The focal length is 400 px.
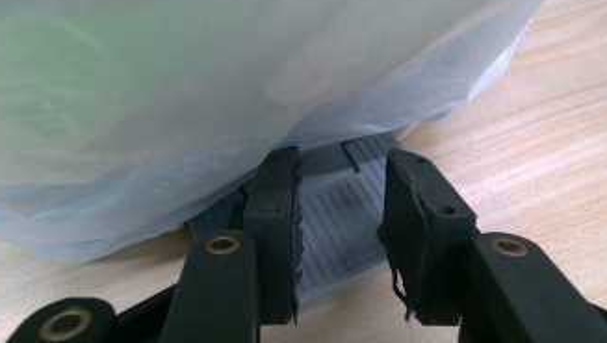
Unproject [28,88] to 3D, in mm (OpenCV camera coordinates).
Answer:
(-48, -15, 70)

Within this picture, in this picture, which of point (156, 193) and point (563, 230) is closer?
point (156, 193)

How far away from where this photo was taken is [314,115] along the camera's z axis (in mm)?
103

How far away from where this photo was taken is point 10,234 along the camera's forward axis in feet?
0.317

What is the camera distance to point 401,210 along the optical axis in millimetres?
91

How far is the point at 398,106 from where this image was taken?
0.389 ft

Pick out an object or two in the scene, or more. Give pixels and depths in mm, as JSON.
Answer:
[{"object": "bag", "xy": [195, 62], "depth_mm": 73}, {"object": "grey ribbed pedal", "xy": [338, 228], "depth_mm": 122}]

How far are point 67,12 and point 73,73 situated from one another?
0.034 feet

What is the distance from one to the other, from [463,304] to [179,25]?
7.3cm

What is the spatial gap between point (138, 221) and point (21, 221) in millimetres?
26

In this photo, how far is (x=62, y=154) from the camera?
8.1cm

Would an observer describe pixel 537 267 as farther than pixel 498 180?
No

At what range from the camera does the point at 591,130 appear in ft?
0.524

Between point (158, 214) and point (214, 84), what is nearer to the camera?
point (214, 84)

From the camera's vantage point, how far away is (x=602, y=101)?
0.172m

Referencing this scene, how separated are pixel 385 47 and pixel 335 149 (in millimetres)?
63

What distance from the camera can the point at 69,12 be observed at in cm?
6.4

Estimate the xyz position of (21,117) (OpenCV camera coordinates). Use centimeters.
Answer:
(-5.1, -1.0, 7.4)
